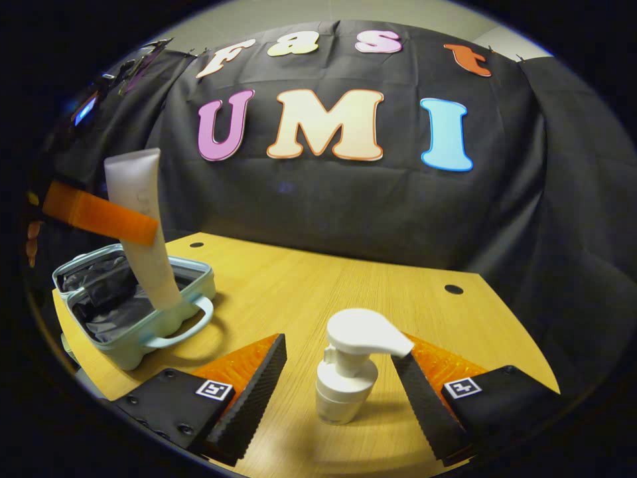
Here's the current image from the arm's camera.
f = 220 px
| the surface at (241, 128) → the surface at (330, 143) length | 0.340 meters |
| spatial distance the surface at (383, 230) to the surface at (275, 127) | 0.527 meters |
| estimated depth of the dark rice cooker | dark rice cooker not visible |
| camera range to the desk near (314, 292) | 0.476 meters |
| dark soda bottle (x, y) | not in this picture |
